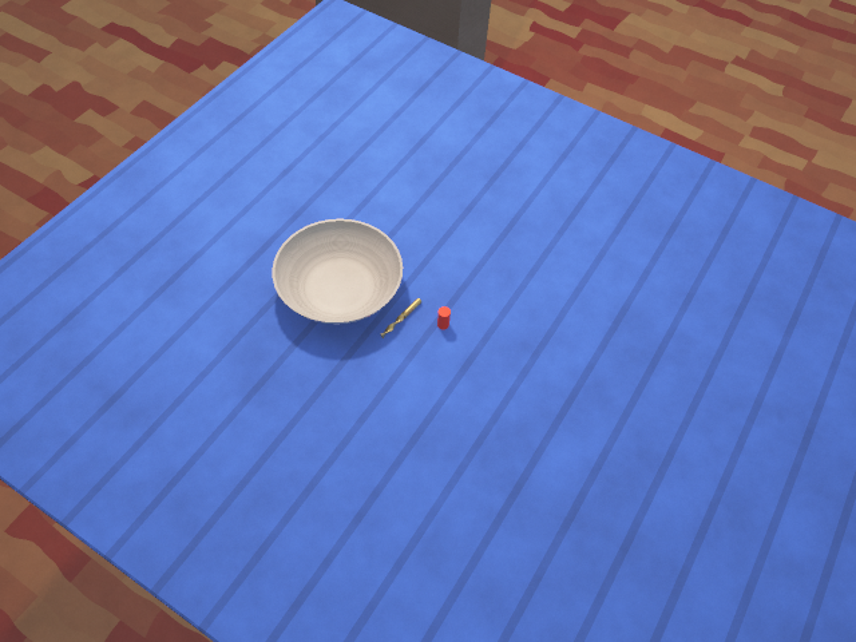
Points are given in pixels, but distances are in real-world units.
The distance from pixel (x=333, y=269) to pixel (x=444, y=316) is 151 mm.
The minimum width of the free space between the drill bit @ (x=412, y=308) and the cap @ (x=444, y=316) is 30 mm.
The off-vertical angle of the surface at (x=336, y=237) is 41°.
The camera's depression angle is 57°.
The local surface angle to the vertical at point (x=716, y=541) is 90°.
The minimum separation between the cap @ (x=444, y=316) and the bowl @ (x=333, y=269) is 50 mm.
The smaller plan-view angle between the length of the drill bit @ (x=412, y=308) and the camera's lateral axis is 50°.
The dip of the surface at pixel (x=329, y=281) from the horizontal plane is 0°.
